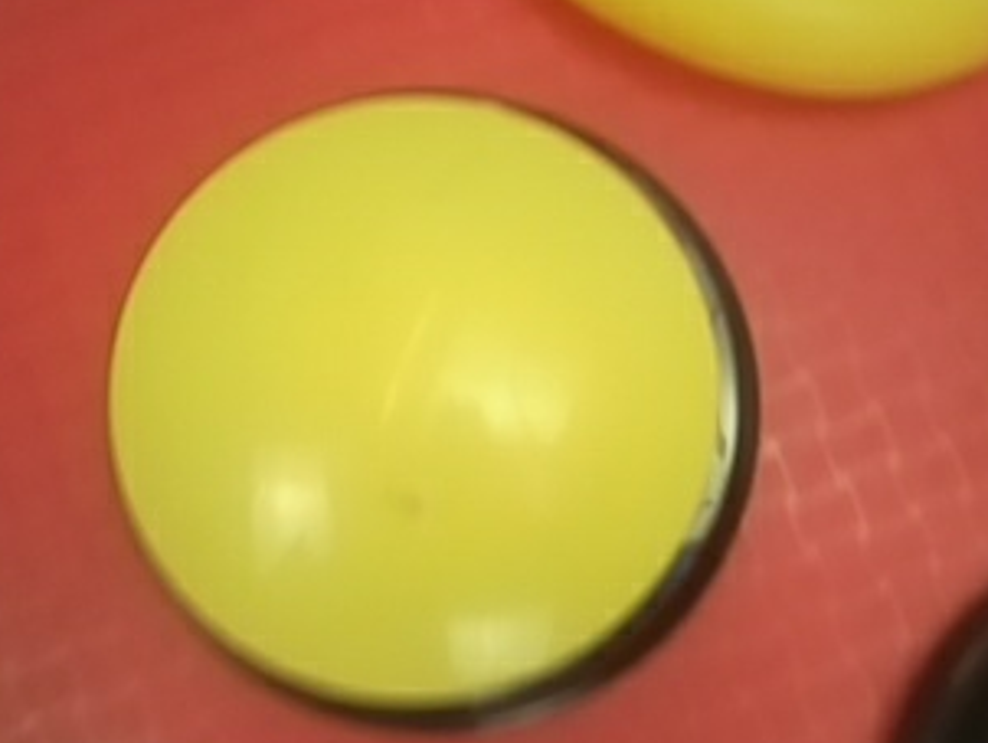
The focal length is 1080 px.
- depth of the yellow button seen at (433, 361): 11.9 cm
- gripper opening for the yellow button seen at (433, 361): 7.3 cm
